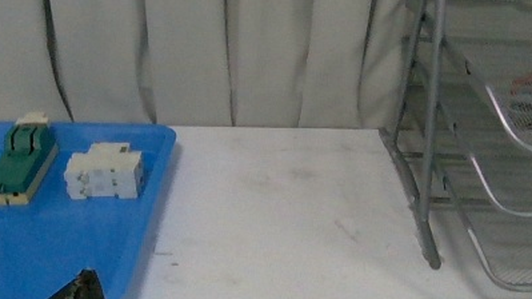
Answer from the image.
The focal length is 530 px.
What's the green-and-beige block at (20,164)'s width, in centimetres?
Around 5.4 centimetres across.
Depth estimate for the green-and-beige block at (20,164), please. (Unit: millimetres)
I'd say 589 millimetres.
